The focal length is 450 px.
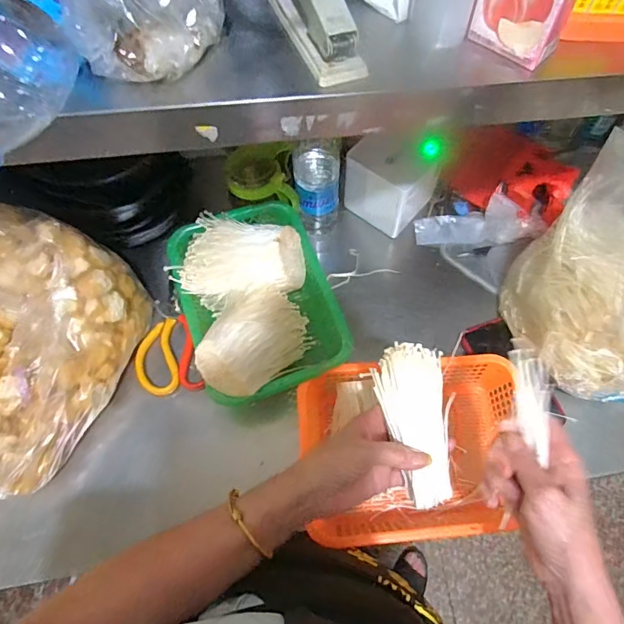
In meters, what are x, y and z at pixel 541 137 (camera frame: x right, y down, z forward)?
(0.398, -0.299, 0.750)

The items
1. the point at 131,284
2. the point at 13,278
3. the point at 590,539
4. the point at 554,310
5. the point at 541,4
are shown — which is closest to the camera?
the point at 590,539

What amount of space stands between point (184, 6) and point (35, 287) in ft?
1.306

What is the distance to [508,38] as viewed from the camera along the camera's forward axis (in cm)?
34.7

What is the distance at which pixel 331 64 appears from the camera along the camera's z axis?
34.1 cm

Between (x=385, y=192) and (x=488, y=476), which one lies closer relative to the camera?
(x=488, y=476)

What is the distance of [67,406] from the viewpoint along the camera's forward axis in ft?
1.741

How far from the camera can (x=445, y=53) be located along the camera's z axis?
385 millimetres

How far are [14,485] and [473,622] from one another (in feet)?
3.760

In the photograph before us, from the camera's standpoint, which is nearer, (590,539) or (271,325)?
(590,539)

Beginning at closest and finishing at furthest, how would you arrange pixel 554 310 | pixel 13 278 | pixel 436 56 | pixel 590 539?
pixel 590 539
pixel 436 56
pixel 554 310
pixel 13 278

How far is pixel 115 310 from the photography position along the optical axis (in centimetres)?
59.0

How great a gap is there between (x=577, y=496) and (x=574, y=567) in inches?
1.83

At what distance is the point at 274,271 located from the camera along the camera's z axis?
1.878 ft

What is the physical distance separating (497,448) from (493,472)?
19 millimetres

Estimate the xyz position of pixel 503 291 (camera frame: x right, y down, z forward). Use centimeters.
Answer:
(28.1, -2.9, 63.1)

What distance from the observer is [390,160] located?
2.115ft

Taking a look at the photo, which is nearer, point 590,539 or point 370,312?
point 590,539

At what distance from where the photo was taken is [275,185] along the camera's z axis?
0.656 meters

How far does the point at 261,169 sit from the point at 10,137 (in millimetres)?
378

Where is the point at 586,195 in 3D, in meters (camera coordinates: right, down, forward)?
(0.336, -0.141, 0.521)

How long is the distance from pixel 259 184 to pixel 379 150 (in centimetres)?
17.6

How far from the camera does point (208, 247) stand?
0.609 metres
